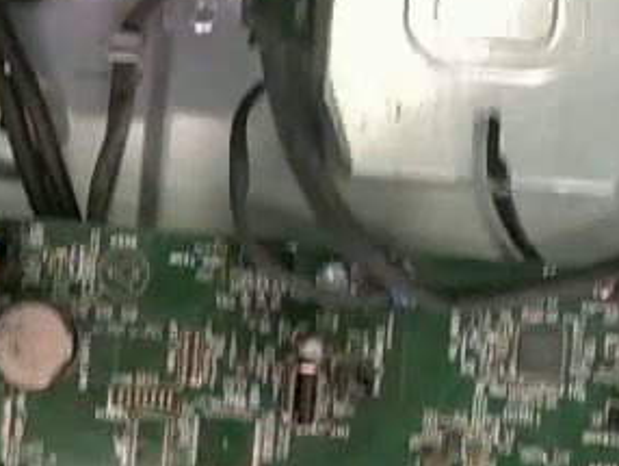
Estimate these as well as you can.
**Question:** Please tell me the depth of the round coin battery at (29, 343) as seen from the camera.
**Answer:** Depth: 197 millimetres.

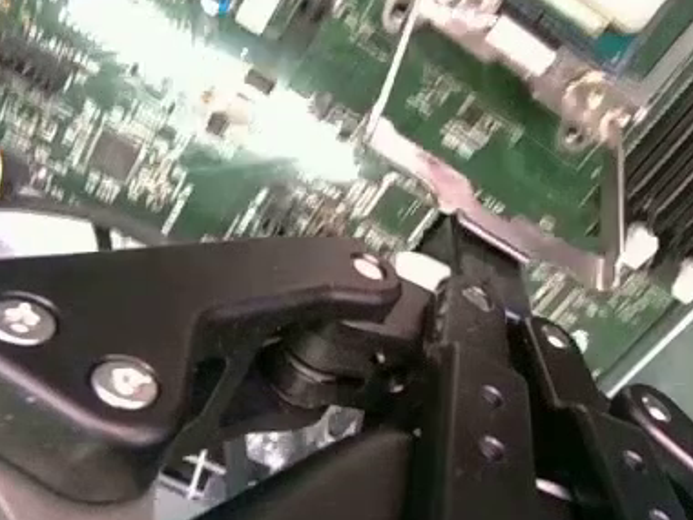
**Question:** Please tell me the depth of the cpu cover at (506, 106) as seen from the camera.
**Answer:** Depth: 190 millimetres.

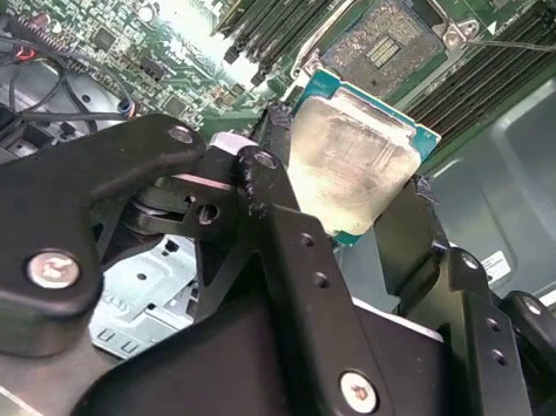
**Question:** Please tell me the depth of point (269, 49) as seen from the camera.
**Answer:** Depth: 286 millimetres.

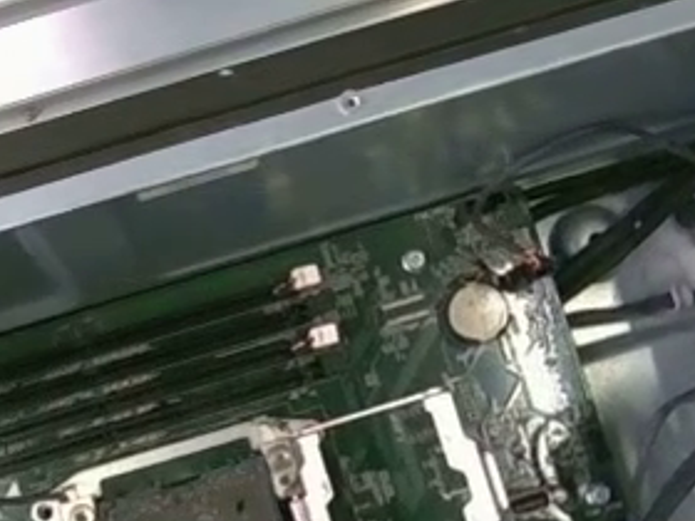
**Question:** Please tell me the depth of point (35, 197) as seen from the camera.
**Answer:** Depth: 189 millimetres.

